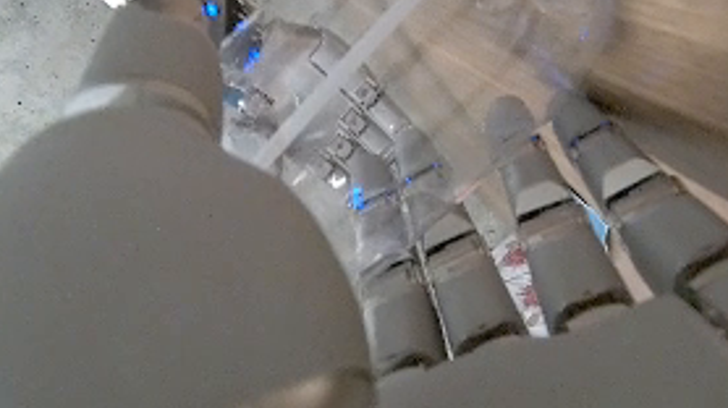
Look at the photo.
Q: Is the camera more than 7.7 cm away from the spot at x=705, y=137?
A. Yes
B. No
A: A
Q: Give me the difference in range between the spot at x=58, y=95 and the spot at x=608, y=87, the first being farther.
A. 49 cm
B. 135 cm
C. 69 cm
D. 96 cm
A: C
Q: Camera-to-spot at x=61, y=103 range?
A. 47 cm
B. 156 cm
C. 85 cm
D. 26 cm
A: C
